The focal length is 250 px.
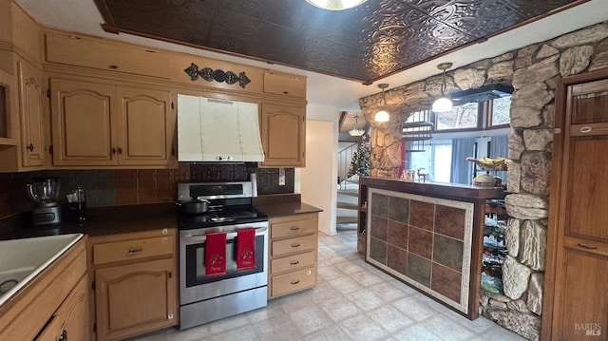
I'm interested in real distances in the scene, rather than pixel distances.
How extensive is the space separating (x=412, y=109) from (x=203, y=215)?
124 inches

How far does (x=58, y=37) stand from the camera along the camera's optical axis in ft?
6.42

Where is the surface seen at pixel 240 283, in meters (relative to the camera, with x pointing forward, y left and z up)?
(2.41, 0.61, -1.10)

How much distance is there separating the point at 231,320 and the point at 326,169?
9.99 ft

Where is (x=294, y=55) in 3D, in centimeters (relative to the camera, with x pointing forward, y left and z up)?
(233, 9, 108)

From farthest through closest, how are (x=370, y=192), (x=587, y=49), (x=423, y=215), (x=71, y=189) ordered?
(x=370, y=192), (x=423, y=215), (x=71, y=189), (x=587, y=49)

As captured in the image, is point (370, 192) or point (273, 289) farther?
point (370, 192)

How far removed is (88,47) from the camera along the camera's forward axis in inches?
80.3

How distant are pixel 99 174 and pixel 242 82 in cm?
166

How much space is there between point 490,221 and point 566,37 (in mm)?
1933

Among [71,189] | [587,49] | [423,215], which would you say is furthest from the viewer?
[423,215]

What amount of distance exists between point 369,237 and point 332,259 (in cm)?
64

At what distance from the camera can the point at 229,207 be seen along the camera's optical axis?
2773mm

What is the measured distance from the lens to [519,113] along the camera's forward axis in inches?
87.8

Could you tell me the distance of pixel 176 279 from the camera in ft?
7.09

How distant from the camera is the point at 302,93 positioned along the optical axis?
9.88 ft

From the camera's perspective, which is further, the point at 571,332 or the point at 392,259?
the point at 392,259

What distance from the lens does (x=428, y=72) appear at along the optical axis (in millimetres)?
2885

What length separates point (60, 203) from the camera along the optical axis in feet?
7.04

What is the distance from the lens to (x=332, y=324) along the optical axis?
233 cm

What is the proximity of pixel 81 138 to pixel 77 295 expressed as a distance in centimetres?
123

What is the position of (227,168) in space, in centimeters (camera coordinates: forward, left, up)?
(289, 89, 2)
